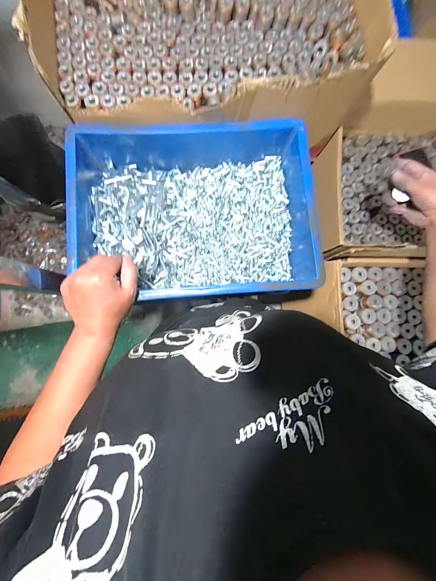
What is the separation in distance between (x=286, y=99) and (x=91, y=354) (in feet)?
1.570

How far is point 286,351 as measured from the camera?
0.230 meters

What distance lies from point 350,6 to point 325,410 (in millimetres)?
638

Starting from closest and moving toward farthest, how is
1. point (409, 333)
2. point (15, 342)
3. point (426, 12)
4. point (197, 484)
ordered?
point (197, 484) < point (409, 333) < point (426, 12) < point (15, 342)

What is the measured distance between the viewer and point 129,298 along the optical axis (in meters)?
0.336

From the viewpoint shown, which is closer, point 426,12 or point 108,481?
point 108,481

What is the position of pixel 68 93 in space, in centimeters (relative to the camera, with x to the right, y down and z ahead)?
(-22.9, -30.5, 35.5)

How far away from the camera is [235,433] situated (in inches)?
6.89

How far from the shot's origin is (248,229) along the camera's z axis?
0.472 meters

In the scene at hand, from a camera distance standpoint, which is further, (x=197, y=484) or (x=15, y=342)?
(x=15, y=342)

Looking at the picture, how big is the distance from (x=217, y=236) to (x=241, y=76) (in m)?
0.263

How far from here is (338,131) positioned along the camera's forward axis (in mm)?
484

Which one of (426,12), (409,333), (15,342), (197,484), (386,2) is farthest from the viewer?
(15,342)

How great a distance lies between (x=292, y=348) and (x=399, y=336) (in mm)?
454

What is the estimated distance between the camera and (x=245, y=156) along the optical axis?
0.472 meters

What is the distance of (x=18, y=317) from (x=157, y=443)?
1.521m

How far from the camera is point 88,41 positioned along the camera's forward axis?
363 millimetres

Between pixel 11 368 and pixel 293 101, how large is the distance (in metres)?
1.683

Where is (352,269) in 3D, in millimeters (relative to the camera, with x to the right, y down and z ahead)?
(315, -51, 554)

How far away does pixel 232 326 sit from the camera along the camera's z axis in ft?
0.906

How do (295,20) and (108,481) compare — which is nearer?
(108,481)

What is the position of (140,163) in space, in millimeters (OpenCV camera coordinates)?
(-156, -257, 468)

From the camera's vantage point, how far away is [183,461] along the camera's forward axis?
160 millimetres
